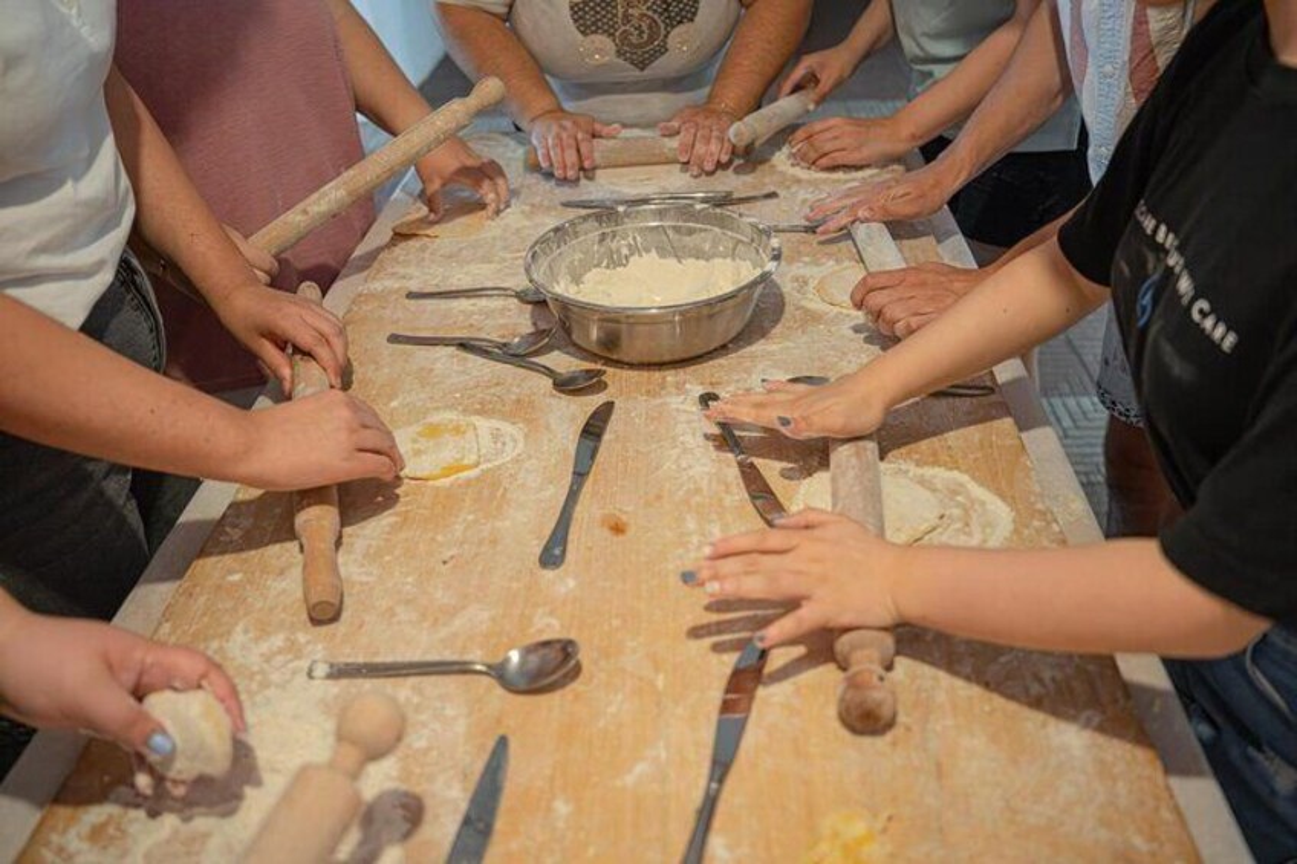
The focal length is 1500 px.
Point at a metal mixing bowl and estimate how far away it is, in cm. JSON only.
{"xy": [669, 243], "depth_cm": 167.2}
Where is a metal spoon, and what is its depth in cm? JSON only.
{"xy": [505, 670], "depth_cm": 112.6}
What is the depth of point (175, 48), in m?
1.867
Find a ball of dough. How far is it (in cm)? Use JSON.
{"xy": [193, 734], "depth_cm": 101.0}
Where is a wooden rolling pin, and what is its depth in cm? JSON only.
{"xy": [317, 505], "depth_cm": 127.5}
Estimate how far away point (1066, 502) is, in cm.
126.6
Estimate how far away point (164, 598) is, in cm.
123.8
